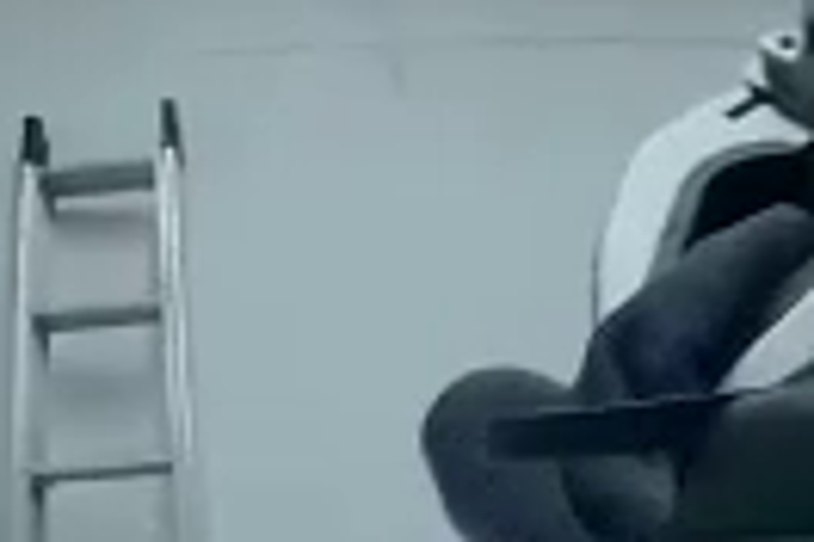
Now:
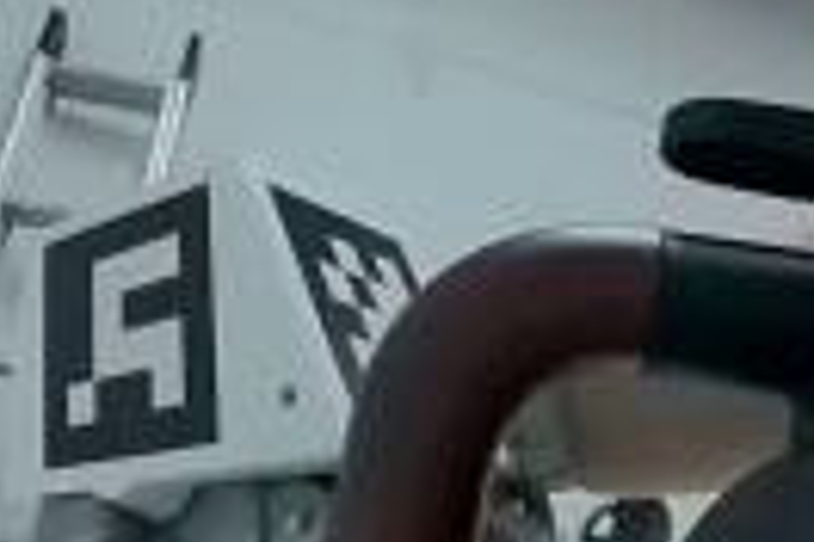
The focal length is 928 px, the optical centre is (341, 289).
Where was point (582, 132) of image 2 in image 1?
[575, 70]
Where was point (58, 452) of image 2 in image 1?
moved
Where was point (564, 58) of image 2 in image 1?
[532, 6]
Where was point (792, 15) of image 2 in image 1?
out of view
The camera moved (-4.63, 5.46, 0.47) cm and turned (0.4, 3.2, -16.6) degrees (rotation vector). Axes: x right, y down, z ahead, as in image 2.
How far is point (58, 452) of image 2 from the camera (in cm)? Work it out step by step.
Same point in image 1: it moved, so can't triangulate
Depth by eye ≈ 18.4 cm
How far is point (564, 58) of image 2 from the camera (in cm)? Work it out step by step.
Same point in image 1: (532, 6)
Lens distortion: too large to triangulate
Depth by eye ≈ 263.9 cm
